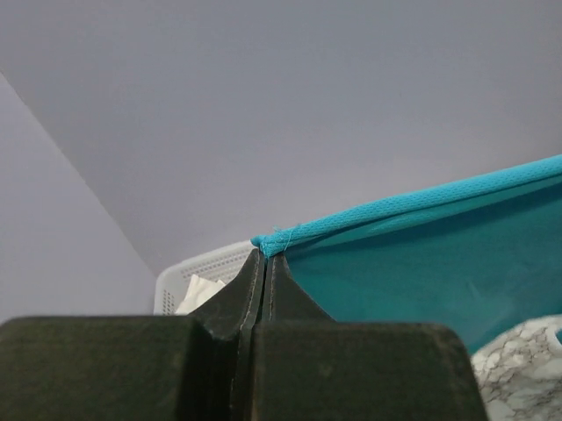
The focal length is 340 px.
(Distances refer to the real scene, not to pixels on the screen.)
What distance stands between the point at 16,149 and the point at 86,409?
2.099ft

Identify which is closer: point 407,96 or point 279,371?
point 279,371

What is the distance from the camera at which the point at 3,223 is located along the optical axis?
454mm

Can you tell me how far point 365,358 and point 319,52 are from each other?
66.2 cm

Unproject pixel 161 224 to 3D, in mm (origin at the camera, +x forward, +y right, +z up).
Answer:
(784, -279, -21)

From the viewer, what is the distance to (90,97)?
587mm

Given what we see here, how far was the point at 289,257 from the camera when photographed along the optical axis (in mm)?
145

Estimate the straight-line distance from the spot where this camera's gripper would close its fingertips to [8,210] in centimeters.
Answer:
49.2

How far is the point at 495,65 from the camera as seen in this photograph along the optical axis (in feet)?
2.31

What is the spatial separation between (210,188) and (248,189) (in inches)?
3.33

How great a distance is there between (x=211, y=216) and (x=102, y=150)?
263 millimetres

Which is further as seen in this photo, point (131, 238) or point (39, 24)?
point (131, 238)

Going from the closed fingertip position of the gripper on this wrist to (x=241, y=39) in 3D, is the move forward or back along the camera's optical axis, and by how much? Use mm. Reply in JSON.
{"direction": "forward", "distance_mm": 429}

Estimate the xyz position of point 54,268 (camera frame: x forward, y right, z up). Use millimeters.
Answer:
(526, -353, -84)

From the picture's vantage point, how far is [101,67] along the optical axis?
56.1 cm

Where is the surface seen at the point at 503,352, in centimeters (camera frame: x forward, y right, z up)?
(59.4, 38.5, -24.0)

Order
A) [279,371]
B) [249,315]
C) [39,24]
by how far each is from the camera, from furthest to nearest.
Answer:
[39,24] → [249,315] → [279,371]

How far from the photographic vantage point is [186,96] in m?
0.62

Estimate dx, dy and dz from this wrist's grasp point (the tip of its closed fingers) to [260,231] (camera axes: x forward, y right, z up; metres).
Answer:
(0.705, -0.050, -0.024)

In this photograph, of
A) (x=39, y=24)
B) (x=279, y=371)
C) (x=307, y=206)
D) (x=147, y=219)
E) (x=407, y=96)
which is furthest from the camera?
(x=307, y=206)

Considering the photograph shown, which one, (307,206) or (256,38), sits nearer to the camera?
(256,38)

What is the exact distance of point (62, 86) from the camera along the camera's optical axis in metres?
0.57

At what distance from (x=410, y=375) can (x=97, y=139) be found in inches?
28.32

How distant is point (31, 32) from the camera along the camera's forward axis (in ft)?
1.69

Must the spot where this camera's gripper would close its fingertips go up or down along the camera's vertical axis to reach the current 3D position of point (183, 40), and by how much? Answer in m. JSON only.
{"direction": "up", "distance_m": 0.306}

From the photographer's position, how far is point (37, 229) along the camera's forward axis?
0.51 meters

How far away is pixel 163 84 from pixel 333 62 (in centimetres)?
30.8
